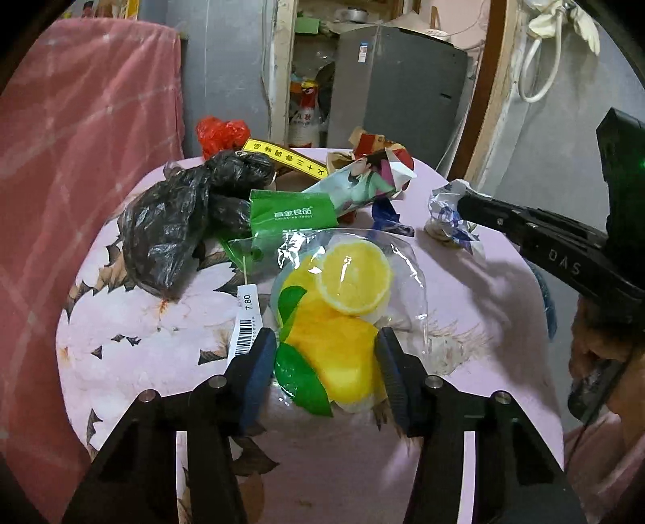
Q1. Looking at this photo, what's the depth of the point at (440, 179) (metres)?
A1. 0.321 metres

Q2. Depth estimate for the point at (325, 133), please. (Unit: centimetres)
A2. 139.7 centimetres

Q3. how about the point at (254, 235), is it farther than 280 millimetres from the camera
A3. nope

